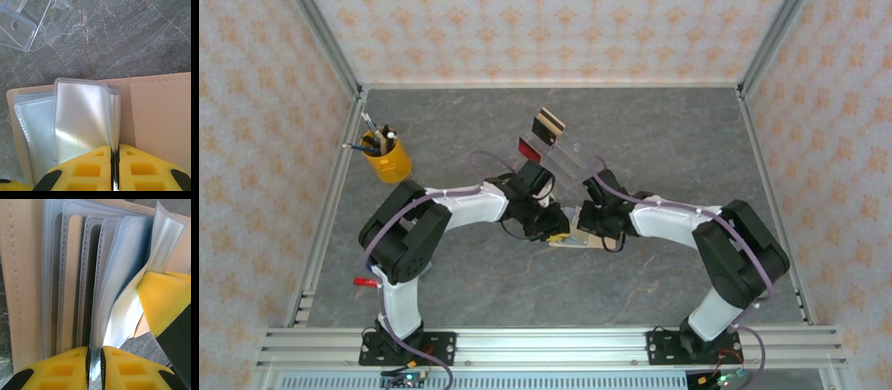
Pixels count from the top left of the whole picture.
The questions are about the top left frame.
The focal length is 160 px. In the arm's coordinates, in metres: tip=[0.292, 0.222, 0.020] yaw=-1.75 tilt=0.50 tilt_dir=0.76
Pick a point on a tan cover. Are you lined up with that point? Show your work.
Tan cover: at (178, 119)
Going straight down, the gripper lands at: (120, 147)
Error right in the picture ~ 0.032 m
Error up in the picture ~ 0.023 m
Picture right, in the arm's axes = (cos(yaw), sin(yaw)) = (cos(-1.75), sin(-1.75)) = (-0.178, -0.984)
Picture up, in the arm's axes = (-sin(yaw), cos(yaw)) = (0.984, -0.178)
Move = error right * picture right + error up * picture up = 0.032 * (-0.178, -0.984) + 0.023 * (0.984, -0.178) = (0.017, -0.036) m
Target = tip + move = (0.292, 0.222) + (0.017, -0.036) = (0.309, 0.186) m
Length of the move = sqrt(0.017**2 + (-0.036)**2) = 0.040 m
Lined up (within 0.02 m)? 0.040 >= 0.02, so no
